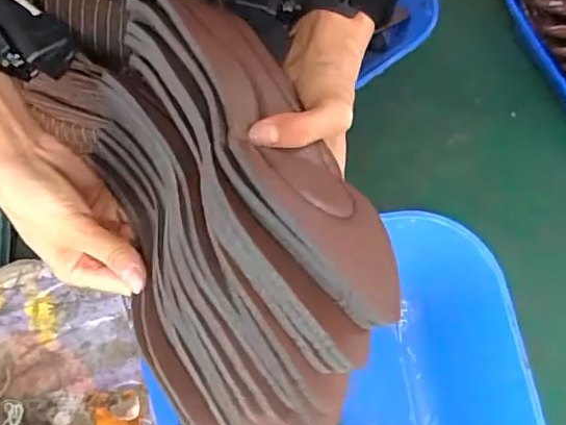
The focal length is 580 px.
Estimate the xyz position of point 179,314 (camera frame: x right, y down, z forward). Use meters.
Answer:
(-0.057, 0.055, 0.313)

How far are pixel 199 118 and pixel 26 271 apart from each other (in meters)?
0.41

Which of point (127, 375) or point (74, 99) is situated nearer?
point (74, 99)

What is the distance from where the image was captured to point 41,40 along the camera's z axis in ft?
1.19

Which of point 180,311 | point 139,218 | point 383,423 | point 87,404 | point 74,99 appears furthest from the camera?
point 383,423

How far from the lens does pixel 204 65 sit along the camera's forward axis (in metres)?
0.32

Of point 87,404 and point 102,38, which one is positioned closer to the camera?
point 102,38

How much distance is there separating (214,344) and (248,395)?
0.100ft

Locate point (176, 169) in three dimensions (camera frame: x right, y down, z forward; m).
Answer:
(-0.062, -0.025, 0.334)

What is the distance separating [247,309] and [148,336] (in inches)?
3.45

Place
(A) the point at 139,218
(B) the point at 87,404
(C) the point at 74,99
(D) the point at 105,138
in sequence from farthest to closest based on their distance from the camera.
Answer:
1. (B) the point at 87,404
2. (C) the point at 74,99
3. (D) the point at 105,138
4. (A) the point at 139,218

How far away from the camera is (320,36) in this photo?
36.8cm

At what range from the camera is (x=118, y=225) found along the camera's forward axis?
1.299ft

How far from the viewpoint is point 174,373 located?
32.3 cm

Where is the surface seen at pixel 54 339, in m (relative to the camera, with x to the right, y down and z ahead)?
(-0.244, 0.135, 0.606)

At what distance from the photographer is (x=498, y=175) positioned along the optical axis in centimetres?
148.3

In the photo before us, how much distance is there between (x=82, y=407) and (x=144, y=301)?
12.34 inches

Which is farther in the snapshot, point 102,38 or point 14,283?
point 14,283

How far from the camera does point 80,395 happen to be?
1.947ft

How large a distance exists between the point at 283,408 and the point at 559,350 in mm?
1208

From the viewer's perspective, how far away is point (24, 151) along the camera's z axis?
1.152 ft

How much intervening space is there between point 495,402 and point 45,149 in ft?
2.24

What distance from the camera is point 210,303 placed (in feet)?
0.95
